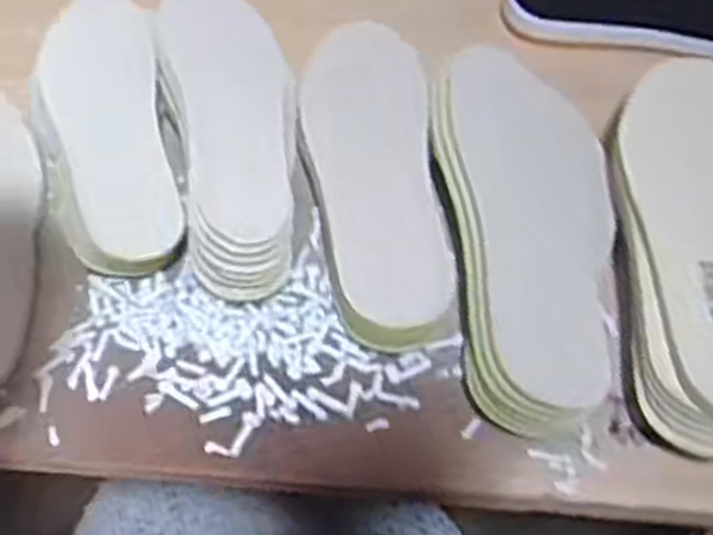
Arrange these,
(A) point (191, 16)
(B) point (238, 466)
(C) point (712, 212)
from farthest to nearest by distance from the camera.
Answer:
1. (A) point (191, 16)
2. (C) point (712, 212)
3. (B) point (238, 466)

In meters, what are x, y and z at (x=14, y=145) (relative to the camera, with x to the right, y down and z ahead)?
(-0.255, -0.089, 0.641)

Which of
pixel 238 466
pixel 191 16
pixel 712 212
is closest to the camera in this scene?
pixel 238 466

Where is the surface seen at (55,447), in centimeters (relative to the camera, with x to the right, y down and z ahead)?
(-18.3, 11.0, 54.0)

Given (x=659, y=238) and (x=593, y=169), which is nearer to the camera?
(x=659, y=238)

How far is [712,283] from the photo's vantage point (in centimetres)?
59.7

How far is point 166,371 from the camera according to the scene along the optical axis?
568mm

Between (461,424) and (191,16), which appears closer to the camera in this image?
(461,424)

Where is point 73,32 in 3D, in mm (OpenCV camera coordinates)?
(-223, -184, 680)

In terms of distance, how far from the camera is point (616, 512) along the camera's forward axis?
22.59 inches

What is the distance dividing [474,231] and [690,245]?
0.391 feet

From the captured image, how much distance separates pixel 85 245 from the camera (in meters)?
0.571

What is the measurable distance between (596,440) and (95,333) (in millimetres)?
305

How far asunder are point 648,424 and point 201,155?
30.6cm

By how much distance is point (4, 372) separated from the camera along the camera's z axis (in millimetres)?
552

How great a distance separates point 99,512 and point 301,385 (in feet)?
2.056

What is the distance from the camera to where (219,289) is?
0.590 m

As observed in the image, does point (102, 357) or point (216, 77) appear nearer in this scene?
point (102, 357)

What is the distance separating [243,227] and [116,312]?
102 mm

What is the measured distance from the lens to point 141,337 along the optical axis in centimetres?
57.6

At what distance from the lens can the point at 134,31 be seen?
0.671 metres

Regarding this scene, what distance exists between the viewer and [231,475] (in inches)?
21.65

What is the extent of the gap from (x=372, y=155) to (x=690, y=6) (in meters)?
0.469
